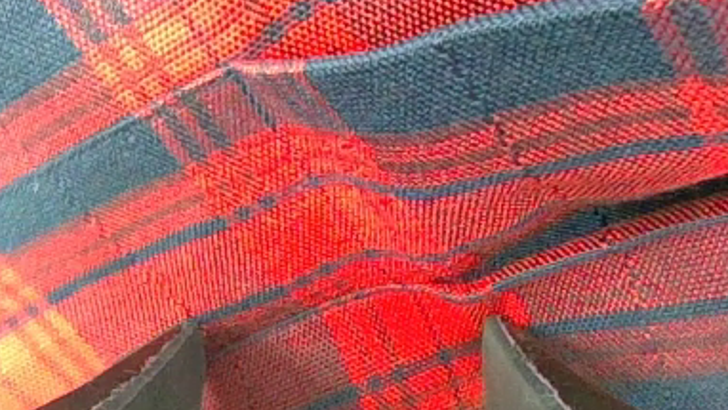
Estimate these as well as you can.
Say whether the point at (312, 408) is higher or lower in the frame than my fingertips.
Lower.

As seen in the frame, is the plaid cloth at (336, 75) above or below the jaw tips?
Above.

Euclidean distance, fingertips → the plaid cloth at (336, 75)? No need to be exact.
About 6 cm.

